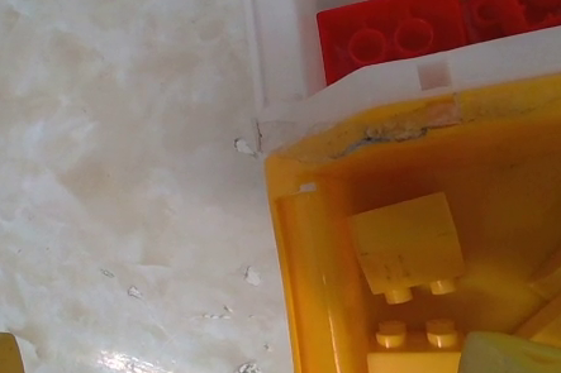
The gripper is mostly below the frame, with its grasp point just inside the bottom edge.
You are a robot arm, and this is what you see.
To point right at the white bin located at <270, 13>, I need to shift 0.01 m to the right and 0.05 m up.
Centering the tool tip on the orange-yellow bin located at <295, 278> calls for a sideways translation of 0.02 m to the right.
Looking down the gripper's axis, the fingertips are behind the orange-yellow bin located at <295, 278> by 0.07 m.
